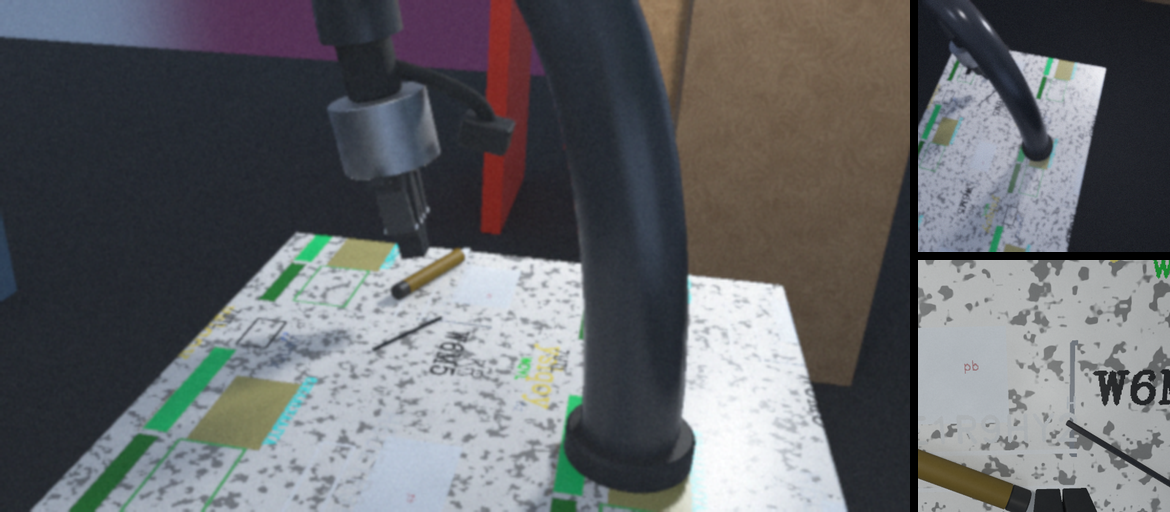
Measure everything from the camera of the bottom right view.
The lateral correction needed for the marker is to the left.
To center on the driver bit, the arm must translate right.
Along the gripper's pointing direction, the driver bit lies ahead of the fingertips by 53 mm.
